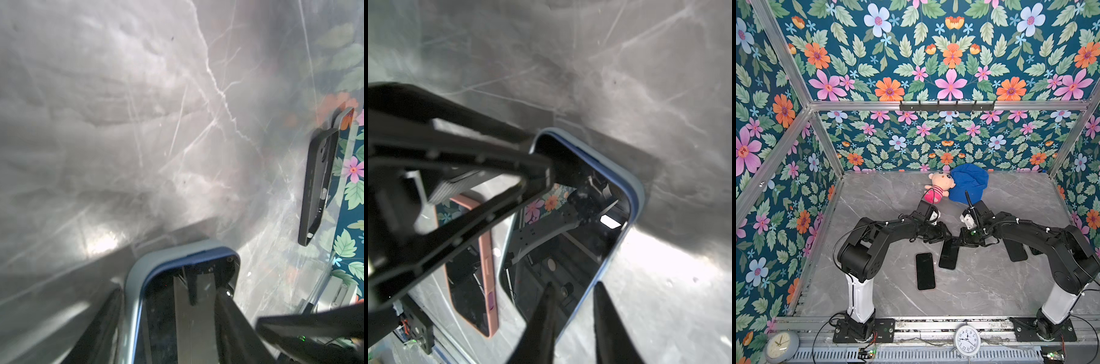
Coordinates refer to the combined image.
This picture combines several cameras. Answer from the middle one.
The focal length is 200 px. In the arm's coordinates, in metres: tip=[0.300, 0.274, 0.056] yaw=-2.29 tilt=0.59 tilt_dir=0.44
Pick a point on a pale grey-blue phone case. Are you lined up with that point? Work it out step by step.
Pale grey-blue phone case: at (638, 192)
Going straight down, the gripper lands at: (593, 260)
Offset right in the image ≈ 0.019 m
Offset up in the image ≈ 0.039 m
Image right, in the arm's axes = (cos(yaw), sin(yaw)) = (cos(-2.29), sin(-2.29)) = (-0.659, -0.752)
Image up, in the arm's axes = (-sin(yaw), cos(yaw)) = (0.752, -0.659)
Move = offset right * image right + offset up * image up = 0.019 * (-0.659, -0.752) + 0.039 * (0.752, -0.659) = (0.017, -0.040) m
Goal = tip + move = (0.300, 0.274) + (0.017, -0.040) = (0.317, 0.234) m
Length of the move = sqrt(0.017^2 + (-0.040)^2) = 0.043 m
Lined up (within 0.02 m)? 0.043 >= 0.02, so no
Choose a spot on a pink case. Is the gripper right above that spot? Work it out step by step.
Pink case: at (485, 252)
Going straight down, the gripper lands at: (593, 260)
Offset right in the image ≈ -0.114 m
Offset up in the image ≈ -0.038 m (measured in the arm's xy plane; from this camera angle, the point appears above the landing spot)
Image right, in the arm's axes = (cos(yaw), sin(yaw)) = (cos(-2.29), sin(-2.29)) = (-0.659, -0.752)
Image up, in the arm's axes = (-sin(yaw), cos(yaw)) = (0.752, -0.659)
Move = offset right * image right + offset up * image up = -0.114 * (-0.659, -0.752) + (-0.038) * (0.752, -0.659) = (0.047, 0.111) m
Goal = tip + move = (0.300, 0.274) + (0.047, 0.111) = (0.347, 0.385) m
Length of the move = sqrt(0.047^2 + 0.111^2) = 0.121 m
Lined up (within 0.02 m)? 0.121 >= 0.02, so no
